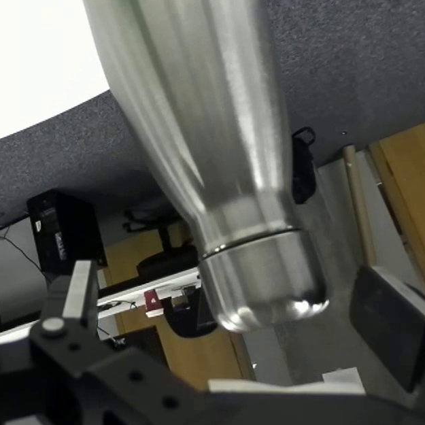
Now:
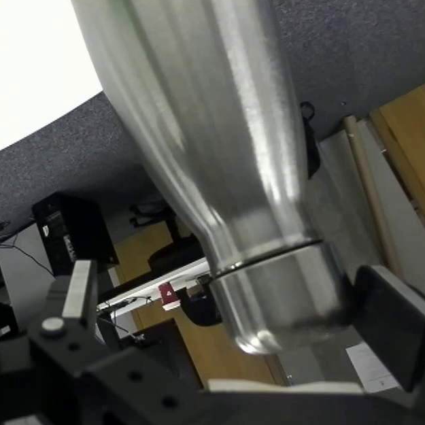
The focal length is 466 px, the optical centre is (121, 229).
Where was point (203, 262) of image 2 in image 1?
[190, 271]
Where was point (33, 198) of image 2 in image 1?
[29, 192]
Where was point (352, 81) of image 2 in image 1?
[355, 111]
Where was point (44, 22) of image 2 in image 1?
[52, 23]
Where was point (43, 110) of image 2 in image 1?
[43, 106]
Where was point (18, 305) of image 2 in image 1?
[2, 297]
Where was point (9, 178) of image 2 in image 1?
[7, 170]
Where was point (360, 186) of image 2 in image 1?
[353, 215]
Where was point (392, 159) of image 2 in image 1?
[386, 193]
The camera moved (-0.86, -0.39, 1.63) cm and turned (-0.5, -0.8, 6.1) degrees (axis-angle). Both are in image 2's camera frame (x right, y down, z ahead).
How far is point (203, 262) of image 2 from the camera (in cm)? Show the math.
In image 1: (190, 271)
Lens distortion: small
Corrected for the turn = (190, 271) rotated by (0.5, 0.8, -6.1) degrees = (200, 259)
Disparity in x = 200 − 203 = -3 px, too small to triangulate
Depth ≈ 212.8 cm
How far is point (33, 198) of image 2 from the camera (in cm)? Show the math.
In image 1: (29, 192)
Lens distortion: small
Corrected for the turn = (29, 192) rotated by (0.5, 0.8, -6.1) degrees = (32, 198)
Disparity in x = 32 − 33 = -1 px, too small to triangulate
Depth ≈ 256.5 cm
